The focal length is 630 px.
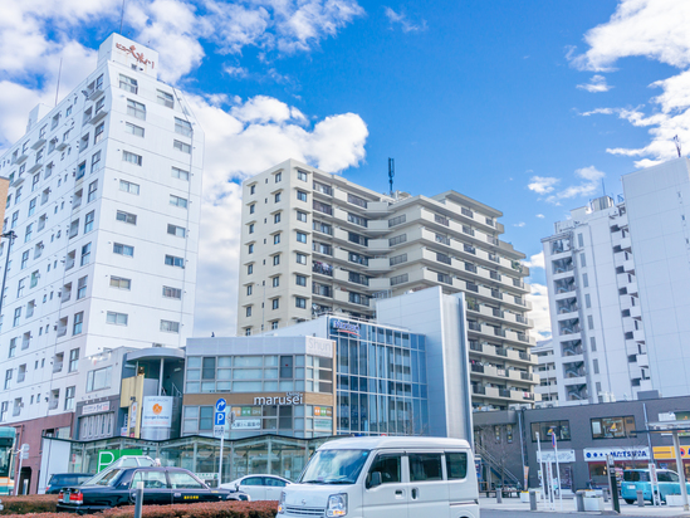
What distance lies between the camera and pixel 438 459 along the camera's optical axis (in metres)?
13.7

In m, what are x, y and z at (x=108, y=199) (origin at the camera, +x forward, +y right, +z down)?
(54.34, -20.16, -5.09)

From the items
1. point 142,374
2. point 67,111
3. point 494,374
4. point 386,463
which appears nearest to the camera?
point 386,463

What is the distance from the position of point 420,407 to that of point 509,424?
449 inches

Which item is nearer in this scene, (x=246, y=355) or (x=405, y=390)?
(x=246, y=355)

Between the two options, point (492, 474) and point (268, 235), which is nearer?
point (492, 474)

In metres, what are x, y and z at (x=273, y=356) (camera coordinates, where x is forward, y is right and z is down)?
(43.63, -4.92, 6.69)

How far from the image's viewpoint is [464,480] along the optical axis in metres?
13.9

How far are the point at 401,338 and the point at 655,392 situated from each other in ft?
73.8

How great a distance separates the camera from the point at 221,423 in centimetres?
2005

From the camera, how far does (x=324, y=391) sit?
44786 mm

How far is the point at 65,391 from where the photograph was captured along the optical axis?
5058 cm

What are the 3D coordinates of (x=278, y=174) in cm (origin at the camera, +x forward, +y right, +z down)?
(7707, -808, -1029)

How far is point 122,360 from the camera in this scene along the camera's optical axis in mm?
44499

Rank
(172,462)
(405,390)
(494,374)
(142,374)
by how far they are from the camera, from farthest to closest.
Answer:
1. (494,374)
2. (405,390)
3. (142,374)
4. (172,462)

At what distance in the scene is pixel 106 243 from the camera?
52.9 meters

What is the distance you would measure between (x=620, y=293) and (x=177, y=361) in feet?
180

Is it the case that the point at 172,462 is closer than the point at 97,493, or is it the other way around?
the point at 97,493

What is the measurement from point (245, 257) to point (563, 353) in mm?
41670

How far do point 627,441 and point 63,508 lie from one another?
47.9 metres

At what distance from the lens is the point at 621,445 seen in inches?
2073

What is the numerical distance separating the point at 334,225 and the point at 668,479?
48.7m

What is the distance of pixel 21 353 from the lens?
193 feet
